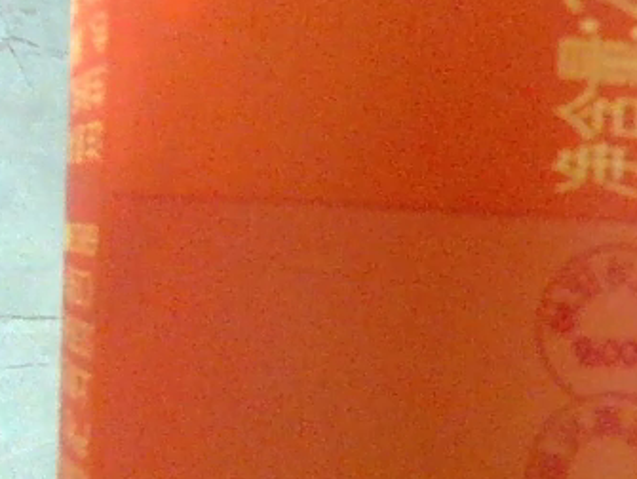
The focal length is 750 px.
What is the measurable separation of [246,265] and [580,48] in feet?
0.080

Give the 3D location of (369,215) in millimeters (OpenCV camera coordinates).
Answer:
(3, -1, 46)

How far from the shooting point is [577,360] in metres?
0.045

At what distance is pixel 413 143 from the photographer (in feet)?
0.149

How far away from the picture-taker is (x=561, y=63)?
45 mm

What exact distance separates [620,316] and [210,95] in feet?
0.095

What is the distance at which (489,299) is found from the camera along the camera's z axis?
0.147 ft

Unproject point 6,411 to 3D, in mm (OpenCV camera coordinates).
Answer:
(-55, 30, 137)

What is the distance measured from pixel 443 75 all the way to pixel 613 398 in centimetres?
2.3

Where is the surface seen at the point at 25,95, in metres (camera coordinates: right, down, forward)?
(-0.053, -0.026, 0.142)

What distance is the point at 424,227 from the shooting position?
45mm

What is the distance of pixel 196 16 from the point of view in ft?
0.155

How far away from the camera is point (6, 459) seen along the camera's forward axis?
0.446ft

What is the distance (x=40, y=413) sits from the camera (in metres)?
0.137

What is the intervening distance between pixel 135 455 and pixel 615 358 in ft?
0.101

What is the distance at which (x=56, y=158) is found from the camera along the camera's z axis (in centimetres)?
14.1

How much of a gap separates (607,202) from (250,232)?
0.87 inches
